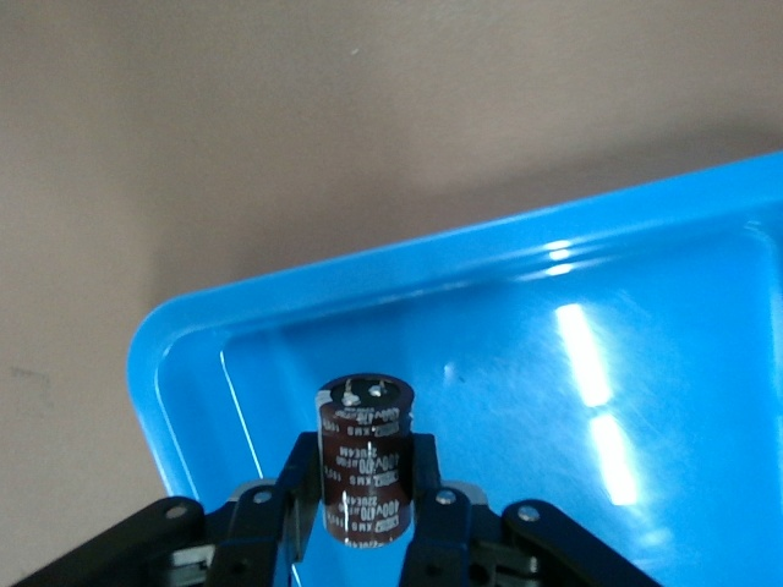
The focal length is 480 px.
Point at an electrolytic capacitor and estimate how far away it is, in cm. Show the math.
Location: (363, 459)
Edges: (365, 374), (365, 547)
Apparent size = 547 - 374 = 173 px
True size ≈ 5.1 cm
Distance from the camera = focal length × true size / apparent size = 480 × 5.1 / 173 = 14.2 cm
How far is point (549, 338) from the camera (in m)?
0.180
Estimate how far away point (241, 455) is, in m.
0.208
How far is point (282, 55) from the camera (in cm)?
17.3
